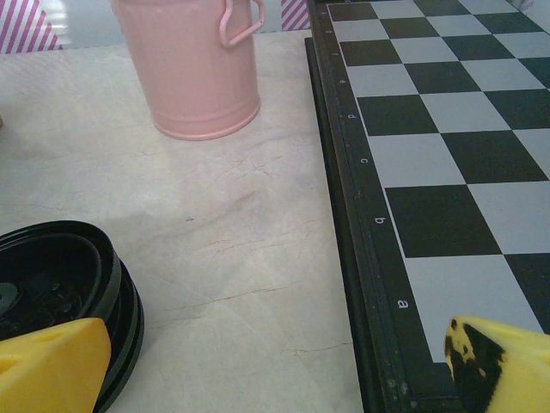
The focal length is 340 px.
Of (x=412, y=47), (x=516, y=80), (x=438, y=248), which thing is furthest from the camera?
(x=412, y=47)

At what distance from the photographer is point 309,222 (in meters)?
0.20

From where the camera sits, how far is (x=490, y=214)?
151mm

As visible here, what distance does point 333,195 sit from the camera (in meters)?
0.21

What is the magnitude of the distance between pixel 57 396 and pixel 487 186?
18.3 cm

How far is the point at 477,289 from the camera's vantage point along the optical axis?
12.8 cm

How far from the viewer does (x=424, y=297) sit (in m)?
0.13

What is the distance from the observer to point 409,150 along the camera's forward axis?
0.18 metres

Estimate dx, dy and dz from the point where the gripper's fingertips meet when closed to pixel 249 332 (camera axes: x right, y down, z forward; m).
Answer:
(-0.012, 0.025, 0.070)

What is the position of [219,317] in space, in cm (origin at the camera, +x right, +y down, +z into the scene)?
(-2.6, 5.5, 16.8)

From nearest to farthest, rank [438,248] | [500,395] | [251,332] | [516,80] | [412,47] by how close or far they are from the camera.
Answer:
[500,395] → [438,248] → [251,332] → [516,80] → [412,47]

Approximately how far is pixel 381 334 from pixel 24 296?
0.489 ft

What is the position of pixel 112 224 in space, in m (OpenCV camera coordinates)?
(-0.099, 0.011, 0.210)

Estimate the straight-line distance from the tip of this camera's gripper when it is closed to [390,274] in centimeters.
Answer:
6.3

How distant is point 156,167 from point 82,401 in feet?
0.60

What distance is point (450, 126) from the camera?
19.1cm

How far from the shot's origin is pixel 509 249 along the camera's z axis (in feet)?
0.46

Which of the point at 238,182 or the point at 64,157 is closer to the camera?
the point at 238,182

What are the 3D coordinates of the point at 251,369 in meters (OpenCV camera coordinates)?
(-0.009, 0.073, 0.152)

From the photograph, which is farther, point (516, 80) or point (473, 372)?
point (516, 80)

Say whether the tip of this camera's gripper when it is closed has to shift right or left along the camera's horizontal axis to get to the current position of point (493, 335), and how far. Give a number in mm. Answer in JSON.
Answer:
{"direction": "right", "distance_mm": 49}

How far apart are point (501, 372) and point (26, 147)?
0.32 m

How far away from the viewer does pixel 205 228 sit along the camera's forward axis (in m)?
0.20

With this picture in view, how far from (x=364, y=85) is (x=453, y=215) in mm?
113

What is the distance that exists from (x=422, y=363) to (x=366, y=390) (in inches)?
1.52

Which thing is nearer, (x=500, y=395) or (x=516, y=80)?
(x=500, y=395)

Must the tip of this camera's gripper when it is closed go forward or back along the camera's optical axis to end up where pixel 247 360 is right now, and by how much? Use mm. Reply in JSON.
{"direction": "forward", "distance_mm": 62}
